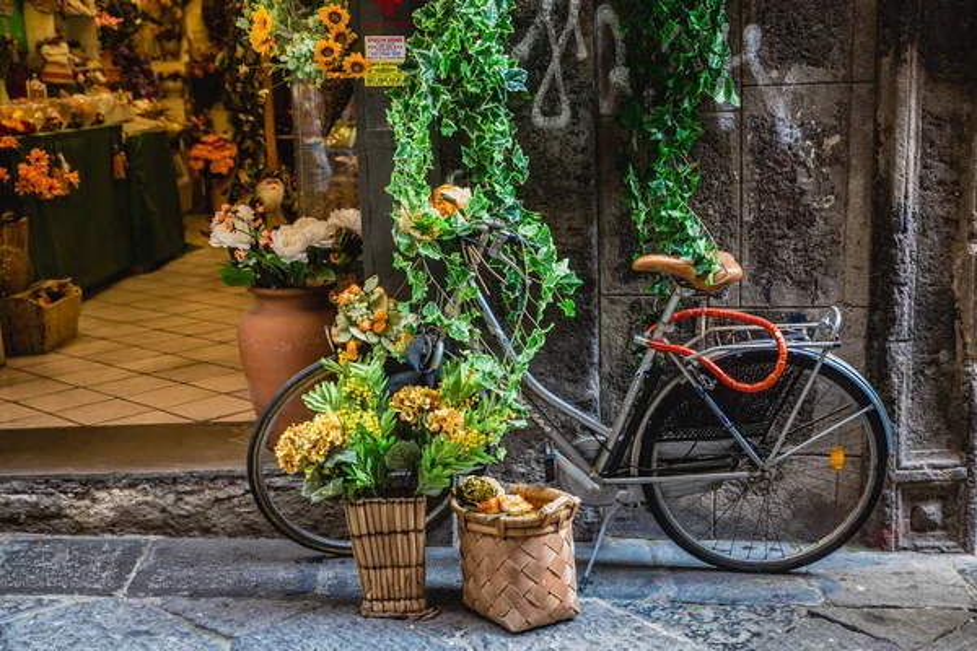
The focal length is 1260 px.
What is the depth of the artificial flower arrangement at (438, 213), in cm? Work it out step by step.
Endpoints: (397, 228), (471, 193)
True span: about 29.0 cm
Span in the image = sqrt((471 - 397)^2 + (228 - 193)^2) = 82 px
Distance = focal length * true span / span in the image = 1260 * 29.0 / 82 = 445.6 cm
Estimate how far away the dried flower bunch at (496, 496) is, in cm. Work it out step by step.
Endpoints: (456, 484), (534, 512)
True span: about 30.2 cm
Span in the image = sqrt((534 - 456)^2 + (512 - 484)^2) = 83 px
Distance = focal length * true span / span in the image = 1260 * 30.2 / 83 = 458.5 cm
